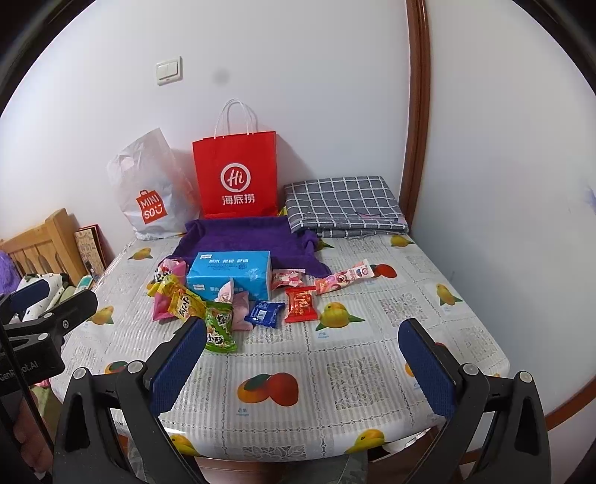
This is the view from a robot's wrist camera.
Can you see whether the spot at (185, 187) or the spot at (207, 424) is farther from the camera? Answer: spot at (185, 187)
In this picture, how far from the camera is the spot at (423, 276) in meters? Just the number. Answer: 0.464
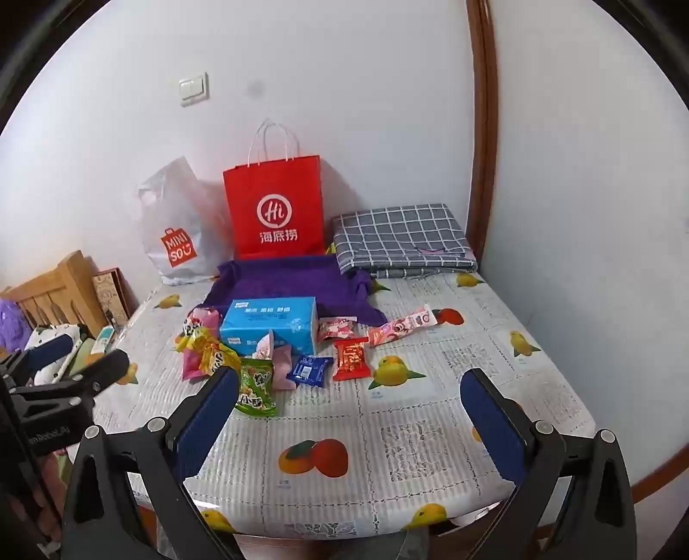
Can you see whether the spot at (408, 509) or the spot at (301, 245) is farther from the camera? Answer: spot at (301, 245)
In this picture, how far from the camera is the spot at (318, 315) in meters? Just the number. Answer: 0.481
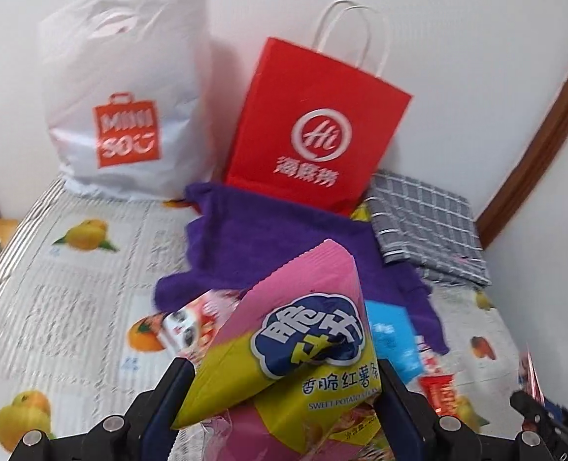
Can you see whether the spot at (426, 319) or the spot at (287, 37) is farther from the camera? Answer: spot at (287, 37)
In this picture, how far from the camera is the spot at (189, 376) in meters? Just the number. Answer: 0.086
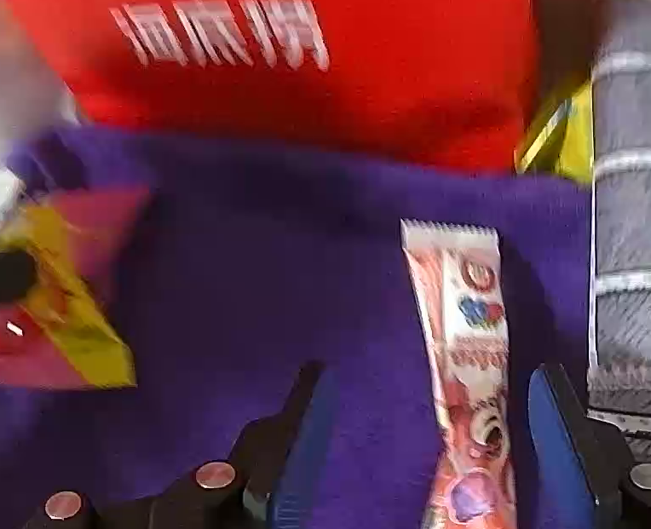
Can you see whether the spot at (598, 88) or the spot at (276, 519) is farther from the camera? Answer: spot at (598, 88)
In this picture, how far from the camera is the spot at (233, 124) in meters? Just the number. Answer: 0.220
